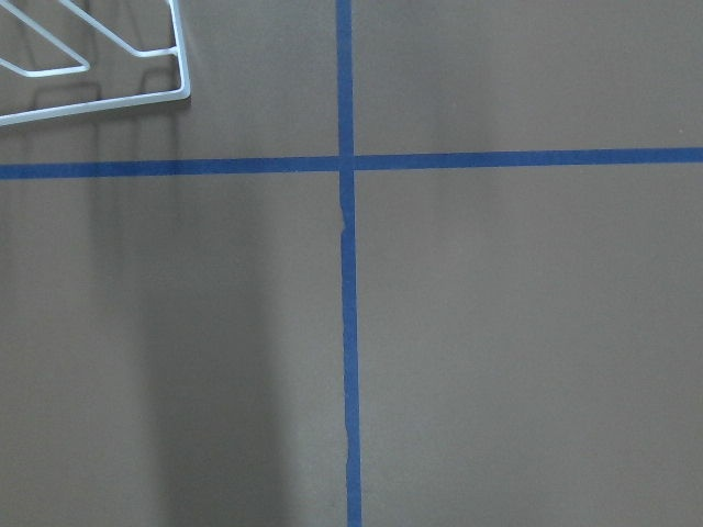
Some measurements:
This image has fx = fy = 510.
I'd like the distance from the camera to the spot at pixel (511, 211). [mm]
In camera coordinates, the spot at pixel (511, 211) has a depth of 338 millimetres.
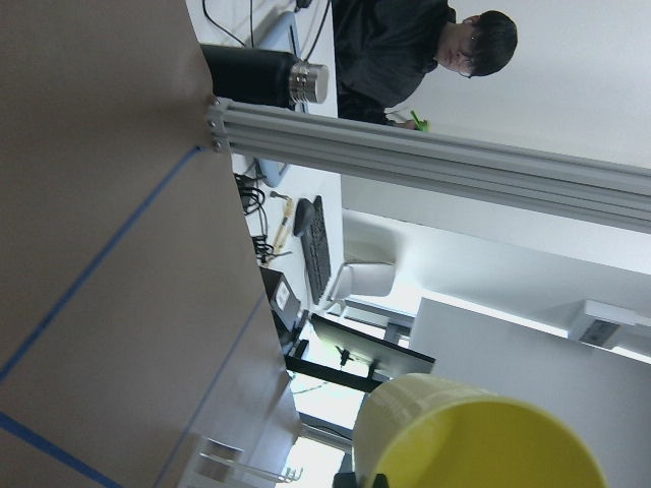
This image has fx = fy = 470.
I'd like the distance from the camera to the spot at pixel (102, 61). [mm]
In camera coordinates, the spot at pixel (102, 61) has a depth of 397 millimetres.
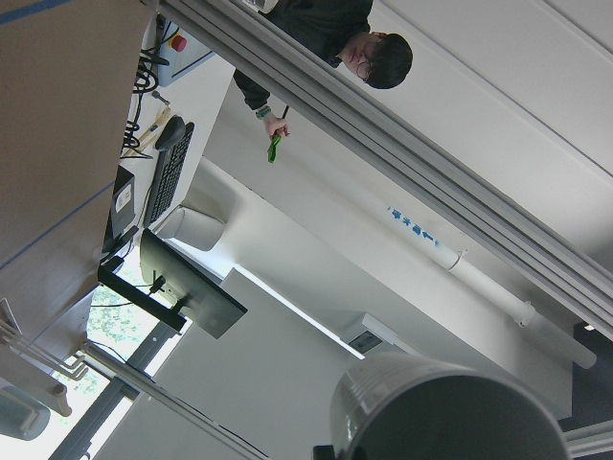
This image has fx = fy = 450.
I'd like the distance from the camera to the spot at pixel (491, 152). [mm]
In camera coordinates, the spot at pixel (491, 152) has a depth of 2535 millimetres.
